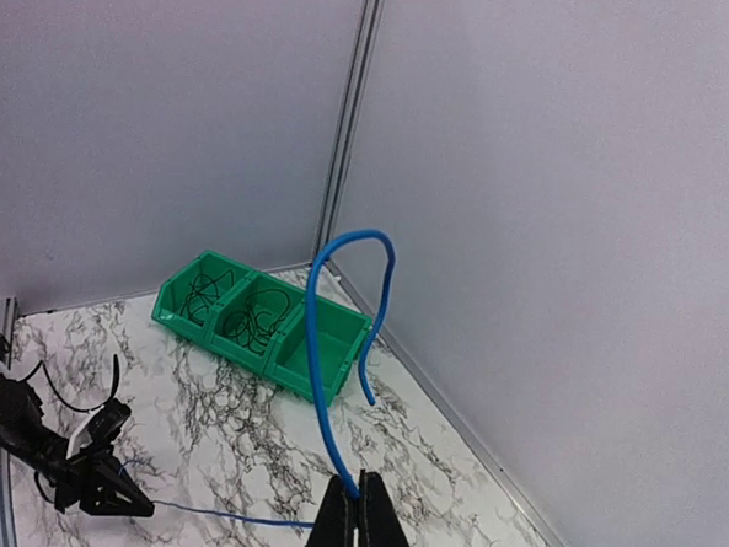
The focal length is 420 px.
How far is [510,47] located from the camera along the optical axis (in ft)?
1.689

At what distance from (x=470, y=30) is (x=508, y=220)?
0.302 meters

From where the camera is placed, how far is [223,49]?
65.5 cm

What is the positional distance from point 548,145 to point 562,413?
0.366 meters

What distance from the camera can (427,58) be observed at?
658 mm

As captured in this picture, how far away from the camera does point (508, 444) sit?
0.627m

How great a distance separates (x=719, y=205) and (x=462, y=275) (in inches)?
16.20

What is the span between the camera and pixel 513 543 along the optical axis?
20.50 inches

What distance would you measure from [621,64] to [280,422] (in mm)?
682

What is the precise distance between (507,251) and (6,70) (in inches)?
33.38

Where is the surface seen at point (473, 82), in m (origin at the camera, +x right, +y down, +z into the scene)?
(0.167, -0.288, 0.585)

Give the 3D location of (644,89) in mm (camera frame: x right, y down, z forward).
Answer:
(315, -206, 373)

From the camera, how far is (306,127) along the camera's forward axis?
845 mm

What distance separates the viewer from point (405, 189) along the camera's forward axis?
0.767 m

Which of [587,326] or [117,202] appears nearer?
[587,326]

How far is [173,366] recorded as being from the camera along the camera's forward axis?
661mm

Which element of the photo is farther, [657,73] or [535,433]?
[535,433]

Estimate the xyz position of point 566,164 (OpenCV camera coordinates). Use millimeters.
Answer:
(256, -138, 485)

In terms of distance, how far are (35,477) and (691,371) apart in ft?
2.774

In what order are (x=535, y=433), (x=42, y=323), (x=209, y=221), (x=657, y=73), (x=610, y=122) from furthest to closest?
(x=209, y=221) → (x=42, y=323) → (x=535, y=433) → (x=610, y=122) → (x=657, y=73)

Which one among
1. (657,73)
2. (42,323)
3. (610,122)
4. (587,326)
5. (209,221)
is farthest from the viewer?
(209,221)

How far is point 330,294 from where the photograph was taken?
2.995ft

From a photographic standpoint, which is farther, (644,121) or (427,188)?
(427,188)
